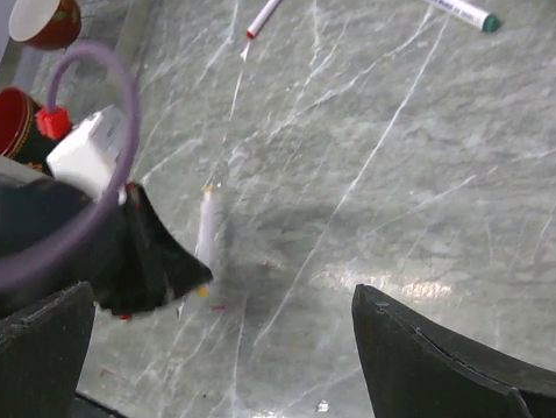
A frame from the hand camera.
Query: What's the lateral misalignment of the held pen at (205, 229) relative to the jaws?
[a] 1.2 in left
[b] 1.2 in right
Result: [a]
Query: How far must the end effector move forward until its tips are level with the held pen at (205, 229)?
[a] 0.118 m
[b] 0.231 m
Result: [b]
